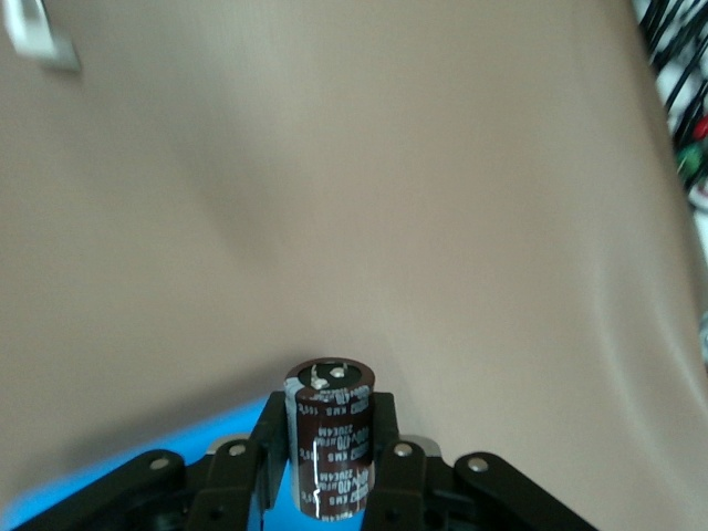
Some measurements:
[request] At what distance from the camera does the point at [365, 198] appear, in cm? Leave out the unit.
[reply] 32.2
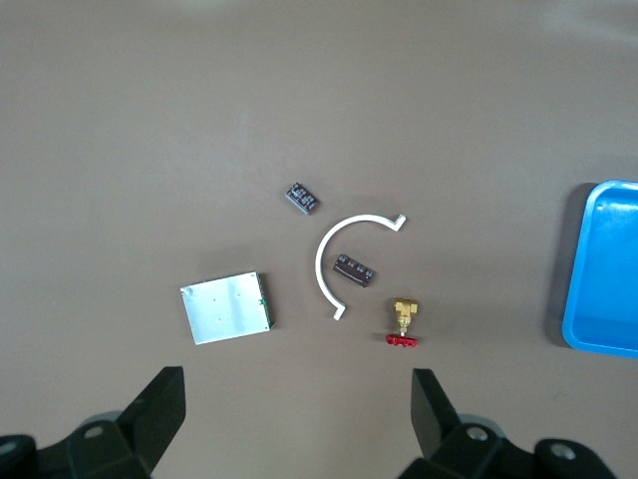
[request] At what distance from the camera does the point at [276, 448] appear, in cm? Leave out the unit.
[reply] 67.9
